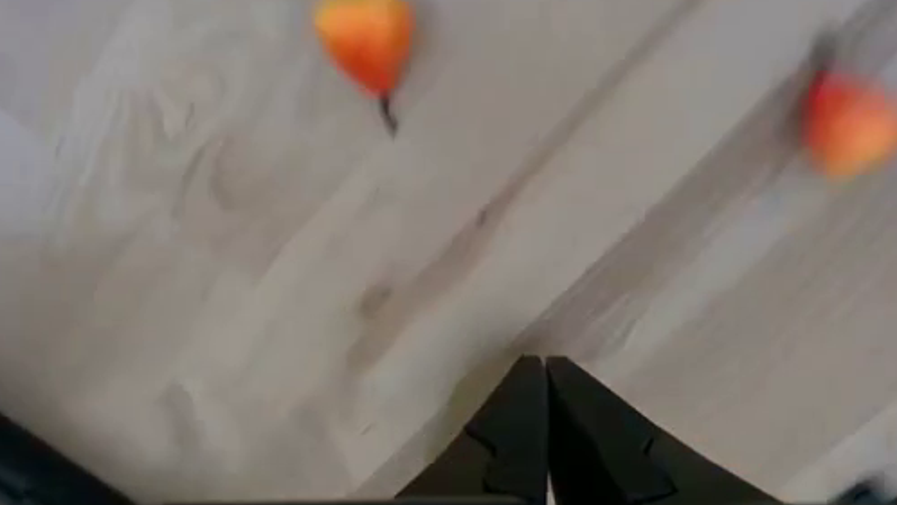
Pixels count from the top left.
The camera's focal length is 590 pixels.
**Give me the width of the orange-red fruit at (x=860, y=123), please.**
About 1.3 in.

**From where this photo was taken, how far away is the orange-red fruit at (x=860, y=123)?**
About 7.6 in.

